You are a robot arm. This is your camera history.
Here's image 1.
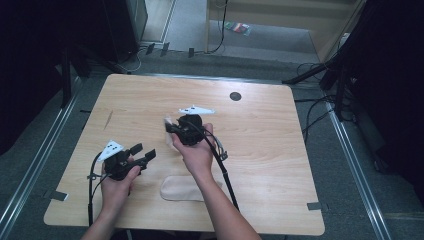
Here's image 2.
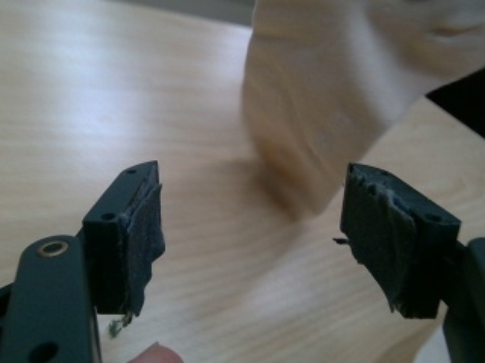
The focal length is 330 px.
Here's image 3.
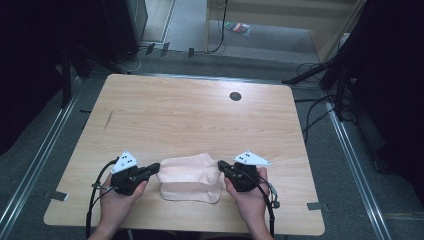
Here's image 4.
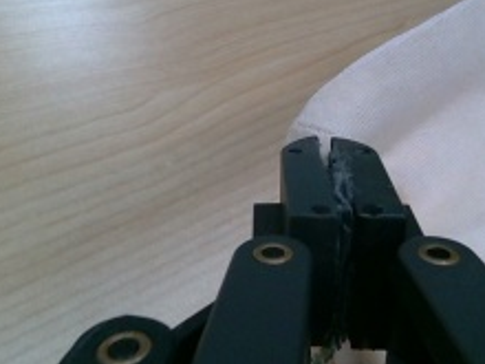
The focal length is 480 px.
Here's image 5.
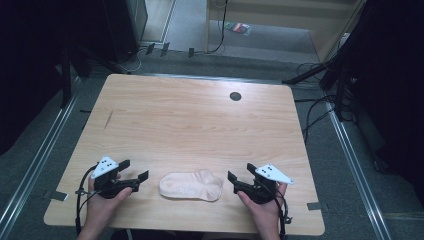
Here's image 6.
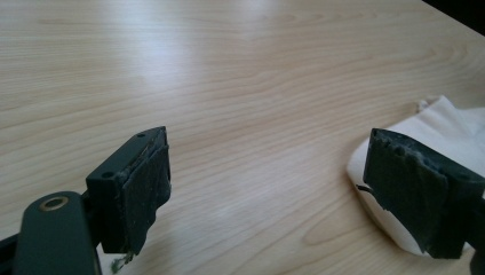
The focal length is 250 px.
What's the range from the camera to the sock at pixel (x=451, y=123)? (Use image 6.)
About 21.4 cm
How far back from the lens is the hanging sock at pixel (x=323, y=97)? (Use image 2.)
About 16.4 cm
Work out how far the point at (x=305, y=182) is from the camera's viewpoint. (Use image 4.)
About 9.1 cm
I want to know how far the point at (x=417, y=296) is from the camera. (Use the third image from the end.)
About 6.6 cm
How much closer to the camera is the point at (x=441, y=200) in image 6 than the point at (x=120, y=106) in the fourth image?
13.6 cm
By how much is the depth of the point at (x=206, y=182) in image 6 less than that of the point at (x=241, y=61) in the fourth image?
9.3 cm
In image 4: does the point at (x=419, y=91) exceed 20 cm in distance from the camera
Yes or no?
No
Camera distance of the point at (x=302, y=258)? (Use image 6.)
About 12.2 cm
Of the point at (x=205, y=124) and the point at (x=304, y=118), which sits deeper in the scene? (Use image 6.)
The point at (x=304, y=118)
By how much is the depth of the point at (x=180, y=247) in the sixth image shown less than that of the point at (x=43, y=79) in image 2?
10.8 cm
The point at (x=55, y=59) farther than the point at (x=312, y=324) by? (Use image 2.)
About 8.2 cm
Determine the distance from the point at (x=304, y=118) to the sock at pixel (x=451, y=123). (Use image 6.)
About 13.7 cm
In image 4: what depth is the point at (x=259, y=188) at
About 18.7 cm
